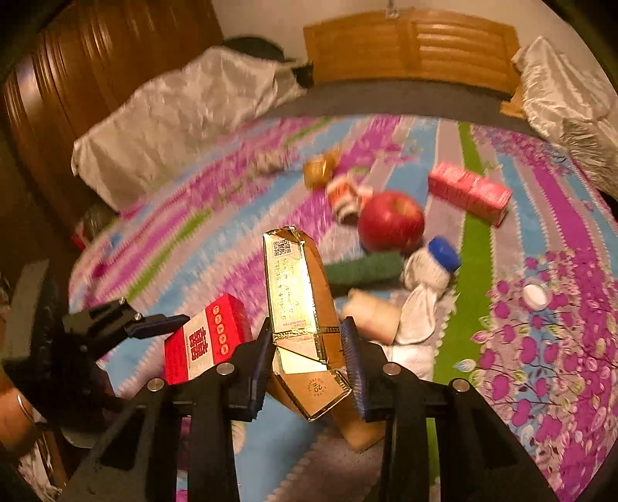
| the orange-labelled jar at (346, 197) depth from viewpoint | 0.308 m. |
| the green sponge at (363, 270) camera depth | 0.221 m. |
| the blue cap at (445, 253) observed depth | 0.200 m. |
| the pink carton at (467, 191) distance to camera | 0.265 m. |
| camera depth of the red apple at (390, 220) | 0.235 m. |
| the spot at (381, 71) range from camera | 1.149 m. |
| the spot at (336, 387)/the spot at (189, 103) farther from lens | The spot at (189, 103). |
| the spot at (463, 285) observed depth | 0.210 m. |
